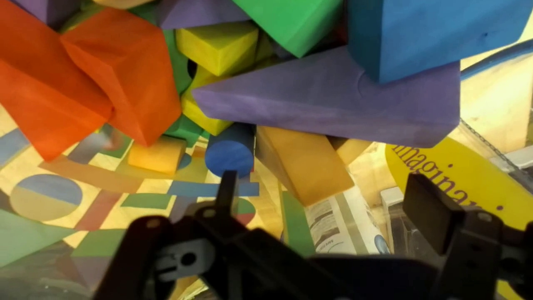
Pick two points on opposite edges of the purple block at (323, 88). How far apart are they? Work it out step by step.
Physical size ≈ 12.3 cm
Edge pixels: (236, 76), (458, 107)
Size in the image = √((458 - 236)² + (107 - 76)²) = 224 px
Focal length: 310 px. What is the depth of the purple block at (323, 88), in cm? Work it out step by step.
Distance = focal length · physical size / size in the image = 310 · 12.3 / 224 = 17.0 cm
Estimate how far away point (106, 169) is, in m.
0.22
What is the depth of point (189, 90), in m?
0.23
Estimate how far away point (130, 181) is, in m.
0.22
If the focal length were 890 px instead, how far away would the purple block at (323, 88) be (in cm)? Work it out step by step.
Distance = focal length · physical size / size in the image = 890 · 12.3 / 224 = 48.9 cm
